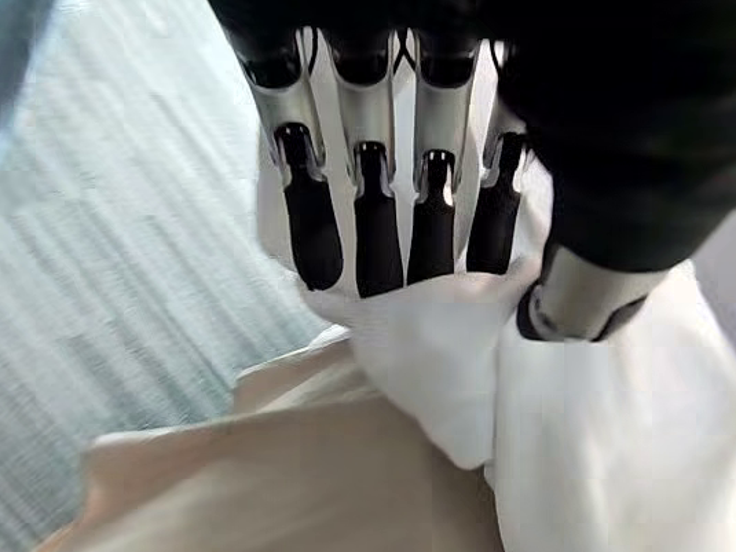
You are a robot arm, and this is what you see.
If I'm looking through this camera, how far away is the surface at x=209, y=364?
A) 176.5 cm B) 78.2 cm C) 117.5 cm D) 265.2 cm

B

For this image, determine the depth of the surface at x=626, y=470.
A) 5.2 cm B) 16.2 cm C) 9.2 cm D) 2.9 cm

C

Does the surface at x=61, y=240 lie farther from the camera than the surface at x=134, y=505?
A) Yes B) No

A

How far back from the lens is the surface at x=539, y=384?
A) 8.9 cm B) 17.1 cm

A

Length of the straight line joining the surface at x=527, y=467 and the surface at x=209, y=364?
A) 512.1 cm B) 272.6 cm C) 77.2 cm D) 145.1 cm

C

